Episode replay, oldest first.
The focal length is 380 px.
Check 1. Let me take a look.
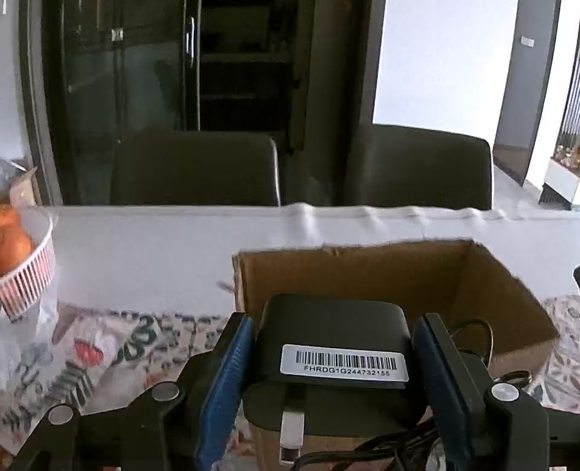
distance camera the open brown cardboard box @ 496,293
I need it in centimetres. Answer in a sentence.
I'd estimate 30.4 centimetres.
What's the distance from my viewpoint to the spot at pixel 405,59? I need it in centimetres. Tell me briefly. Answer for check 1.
Around 131.4 centimetres.
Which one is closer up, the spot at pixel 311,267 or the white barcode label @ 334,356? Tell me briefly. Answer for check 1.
The white barcode label @ 334,356, I think.
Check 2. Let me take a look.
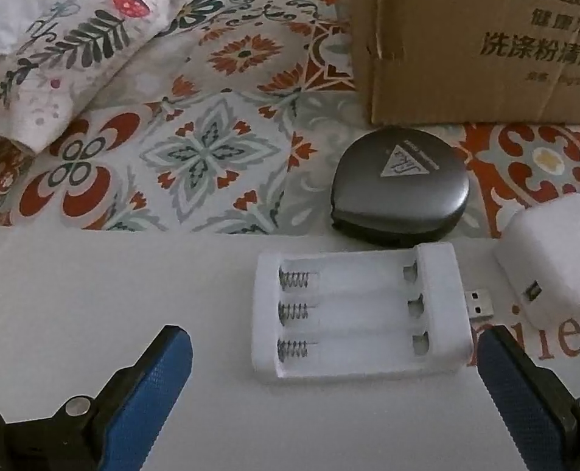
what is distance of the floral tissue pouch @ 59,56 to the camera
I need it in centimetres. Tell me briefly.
Somewhere near 19.9 centimetres.
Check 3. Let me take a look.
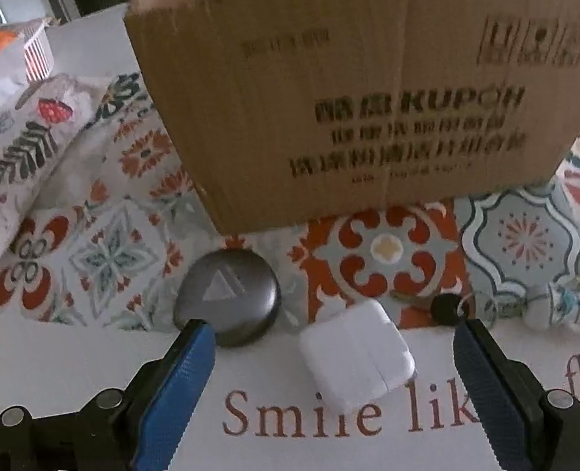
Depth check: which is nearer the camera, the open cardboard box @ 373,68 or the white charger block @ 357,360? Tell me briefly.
The open cardboard box, it seems.
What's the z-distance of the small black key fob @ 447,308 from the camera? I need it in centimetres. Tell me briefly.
Depth: 18.6 centimetres.
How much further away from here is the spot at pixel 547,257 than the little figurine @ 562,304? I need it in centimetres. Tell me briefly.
Something like 4.0 centimetres.
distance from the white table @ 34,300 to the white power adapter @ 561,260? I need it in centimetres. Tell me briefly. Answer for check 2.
Straight line: 23.4 centimetres.
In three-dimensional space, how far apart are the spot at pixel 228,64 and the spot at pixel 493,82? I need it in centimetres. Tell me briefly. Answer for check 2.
Close to 17.3 centimetres.
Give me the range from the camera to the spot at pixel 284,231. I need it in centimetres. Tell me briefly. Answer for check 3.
About 23.3 centimetres from the camera.
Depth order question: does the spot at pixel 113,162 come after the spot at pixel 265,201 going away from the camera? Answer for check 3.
Yes
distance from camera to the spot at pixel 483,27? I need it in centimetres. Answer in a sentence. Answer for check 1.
I'd say 123.5 centimetres.
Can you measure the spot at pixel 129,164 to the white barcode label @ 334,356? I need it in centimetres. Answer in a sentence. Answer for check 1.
It's about 75.1 centimetres.
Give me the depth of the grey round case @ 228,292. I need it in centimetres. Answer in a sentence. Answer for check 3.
I'd estimate 18.6 centimetres.
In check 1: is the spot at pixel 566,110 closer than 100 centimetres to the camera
No
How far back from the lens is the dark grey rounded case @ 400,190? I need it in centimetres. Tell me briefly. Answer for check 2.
Around 13.3 centimetres.
